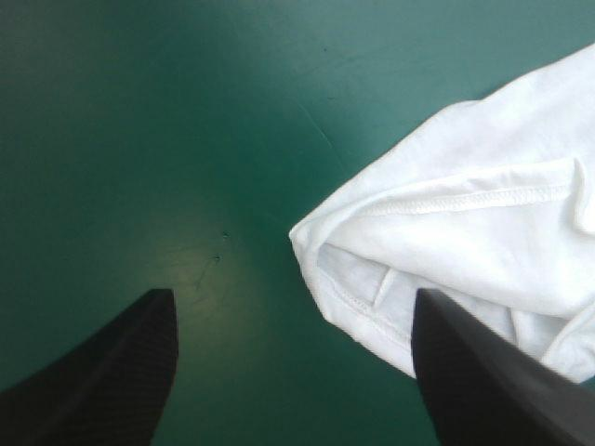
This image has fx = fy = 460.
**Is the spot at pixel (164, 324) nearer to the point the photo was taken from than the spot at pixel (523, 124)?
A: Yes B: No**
A

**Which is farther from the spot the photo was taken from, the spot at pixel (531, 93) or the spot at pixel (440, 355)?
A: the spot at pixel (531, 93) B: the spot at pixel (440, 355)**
A

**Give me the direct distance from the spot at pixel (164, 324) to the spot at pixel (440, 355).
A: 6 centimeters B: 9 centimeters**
A

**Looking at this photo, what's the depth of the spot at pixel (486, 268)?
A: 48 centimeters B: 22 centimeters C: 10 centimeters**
B

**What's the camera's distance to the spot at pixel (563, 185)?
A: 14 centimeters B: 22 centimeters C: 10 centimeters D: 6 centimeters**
B

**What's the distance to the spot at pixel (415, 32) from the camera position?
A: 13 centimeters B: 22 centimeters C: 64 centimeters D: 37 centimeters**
B

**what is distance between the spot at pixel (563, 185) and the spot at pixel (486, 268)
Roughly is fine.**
5 centimeters.

